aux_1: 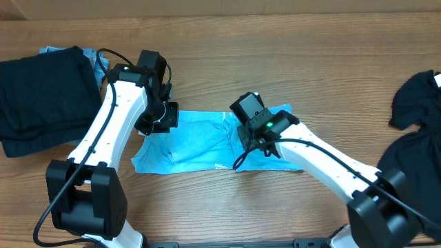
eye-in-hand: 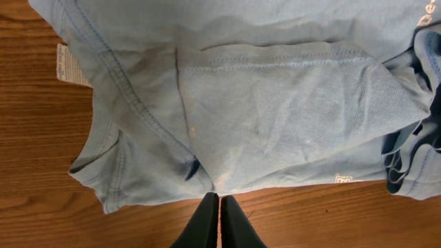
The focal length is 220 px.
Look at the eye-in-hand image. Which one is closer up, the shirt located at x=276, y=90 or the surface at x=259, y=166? shirt located at x=276, y=90
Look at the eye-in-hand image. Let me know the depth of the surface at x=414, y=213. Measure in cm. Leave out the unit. 28.9
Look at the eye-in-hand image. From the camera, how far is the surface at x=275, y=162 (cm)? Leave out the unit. 19.0
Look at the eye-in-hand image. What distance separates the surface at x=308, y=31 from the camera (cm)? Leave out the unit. 16.5
